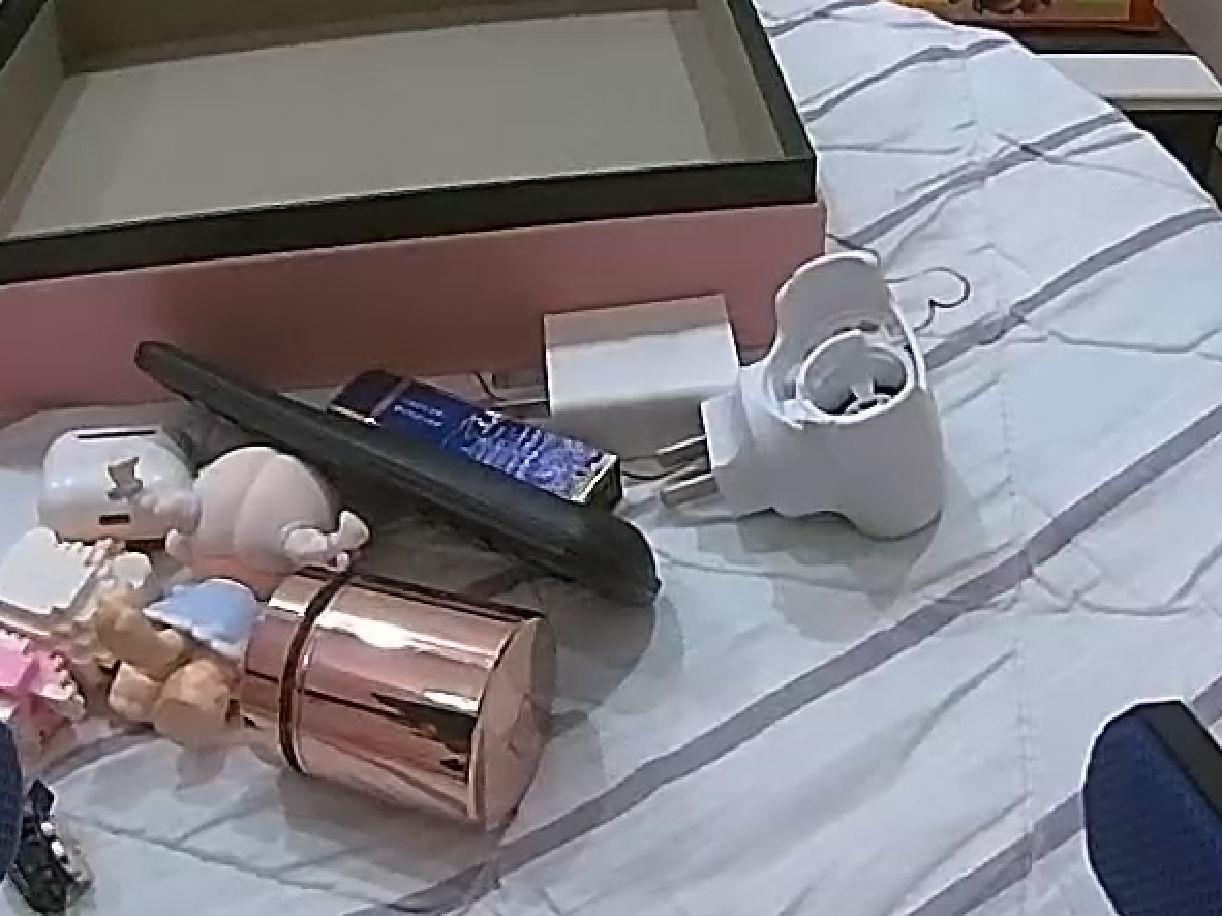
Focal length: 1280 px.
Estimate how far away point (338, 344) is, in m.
0.35
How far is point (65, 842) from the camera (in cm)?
24.7
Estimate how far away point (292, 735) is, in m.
0.24
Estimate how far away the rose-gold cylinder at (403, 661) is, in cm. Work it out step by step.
Physical size ≈ 4.3 cm
Edge pixels: (376, 798), (419, 587)
Size in the image = √((419 - 376)² + (798 - 587)²) = 215 px
Distance = focal length · physical size / size in the image = 1280 · 4.3 / 215 = 25.6 cm
